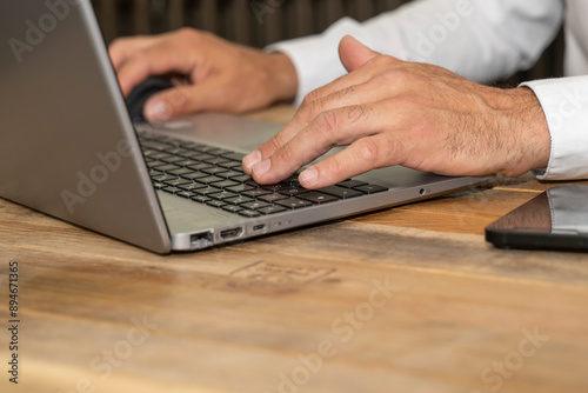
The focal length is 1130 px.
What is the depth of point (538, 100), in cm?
89.3
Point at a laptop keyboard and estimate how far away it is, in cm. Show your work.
Position in the image: (231, 180)
Opposite edges: (146, 161), (386, 190)
Span in the image = √((386 − 146)² + (190 − 161)²) = 242 px
True span ≈ 18.0 cm
Distance = focal length × true span ÷ span in the image = 1130 × 18.0 ÷ 242 = 84.0 cm
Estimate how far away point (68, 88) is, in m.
0.711
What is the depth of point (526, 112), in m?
0.886
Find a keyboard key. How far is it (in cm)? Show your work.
Position in the image: (341, 192)
Opposite edges: (319, 190), (362, 194)
Span in the image = √((362 − 319)² + (194 − 190)²) = 43 px
True span ≈ 3.1 cm
Distance = focal length × true span ÷ span in the image = 1130 × 3.1 ÷ 43 = 81.5 cm
